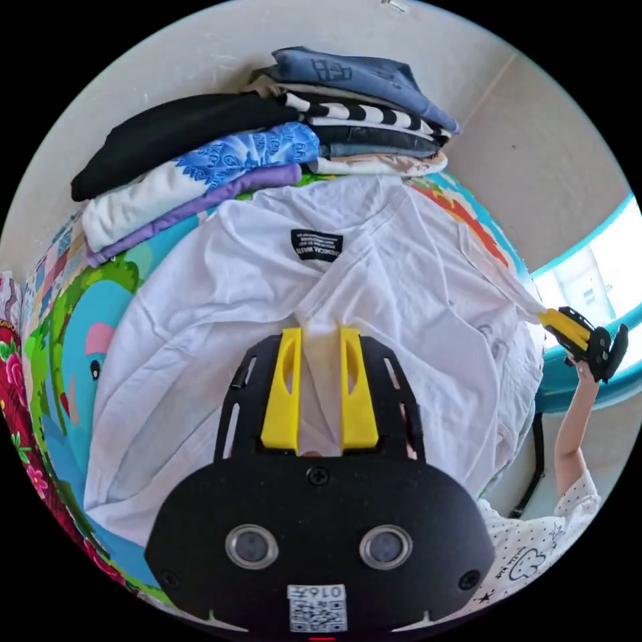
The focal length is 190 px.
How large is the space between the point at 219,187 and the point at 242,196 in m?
0.054

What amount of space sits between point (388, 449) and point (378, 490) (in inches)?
0.72

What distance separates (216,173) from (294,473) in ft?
1.087

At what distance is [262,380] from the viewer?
0.274 feet

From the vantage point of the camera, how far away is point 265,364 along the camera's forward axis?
92mm

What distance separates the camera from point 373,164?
1.113 ft

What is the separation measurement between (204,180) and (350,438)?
0.332m

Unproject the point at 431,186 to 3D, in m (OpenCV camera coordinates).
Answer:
(0.319, -0.419, 0.416)

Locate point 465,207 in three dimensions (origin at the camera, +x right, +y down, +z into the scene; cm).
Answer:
(44.8, -37.8, 42.2)

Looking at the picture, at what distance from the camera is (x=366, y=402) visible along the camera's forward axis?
74 mm

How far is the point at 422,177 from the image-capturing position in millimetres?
429

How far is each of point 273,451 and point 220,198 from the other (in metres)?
0.358

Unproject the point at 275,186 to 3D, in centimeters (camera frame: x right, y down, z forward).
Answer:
(-8.9, -25.7, 28.1)

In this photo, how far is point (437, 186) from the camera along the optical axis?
0.426m

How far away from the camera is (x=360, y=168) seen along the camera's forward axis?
1.112 feet

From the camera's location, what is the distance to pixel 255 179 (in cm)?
24.7

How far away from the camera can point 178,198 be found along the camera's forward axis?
0.181 m

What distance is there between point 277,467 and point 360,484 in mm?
25
